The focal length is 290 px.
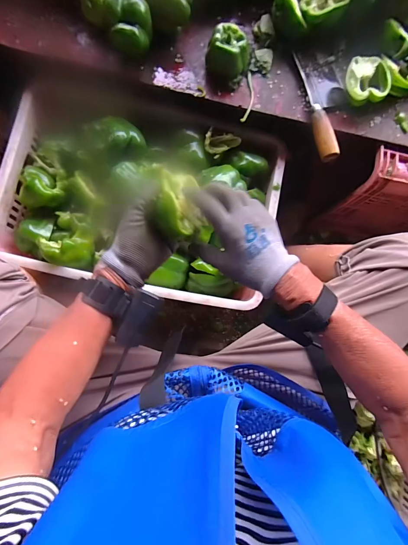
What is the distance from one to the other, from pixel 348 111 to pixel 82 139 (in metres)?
0.500

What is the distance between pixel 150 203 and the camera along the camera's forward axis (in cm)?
35.7

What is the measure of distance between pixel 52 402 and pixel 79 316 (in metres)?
0.092

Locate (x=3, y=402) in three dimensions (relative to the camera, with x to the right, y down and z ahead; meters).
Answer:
(-0.198, 0.129, 0.284)

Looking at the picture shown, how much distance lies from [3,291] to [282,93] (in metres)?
0.566

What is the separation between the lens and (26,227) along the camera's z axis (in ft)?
1.770

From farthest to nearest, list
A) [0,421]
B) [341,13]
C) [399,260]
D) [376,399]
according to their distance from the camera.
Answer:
[341,13] > [399,260] > [376,399] > [0,421]

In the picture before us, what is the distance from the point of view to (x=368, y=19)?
0.522m

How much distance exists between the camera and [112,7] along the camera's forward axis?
1.481 ft

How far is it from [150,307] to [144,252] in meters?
0.073

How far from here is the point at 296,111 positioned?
1.744ft

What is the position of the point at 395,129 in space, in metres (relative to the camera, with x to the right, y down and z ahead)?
(0.363, -0.270, 0.544)

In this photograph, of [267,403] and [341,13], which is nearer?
[267,403]

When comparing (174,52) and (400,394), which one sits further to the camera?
(174,52)

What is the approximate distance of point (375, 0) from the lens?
1.660 feet

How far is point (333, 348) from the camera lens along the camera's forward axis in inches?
13.12

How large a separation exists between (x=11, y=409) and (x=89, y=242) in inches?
11.82

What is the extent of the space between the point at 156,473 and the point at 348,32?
29.11 inches

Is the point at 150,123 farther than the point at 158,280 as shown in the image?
Yes

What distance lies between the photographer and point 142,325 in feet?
1.126

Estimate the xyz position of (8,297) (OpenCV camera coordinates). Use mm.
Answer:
(-256, 33, 375)

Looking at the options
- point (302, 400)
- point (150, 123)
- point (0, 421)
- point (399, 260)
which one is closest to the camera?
point (0, 421)

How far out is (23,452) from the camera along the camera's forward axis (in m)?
0.248
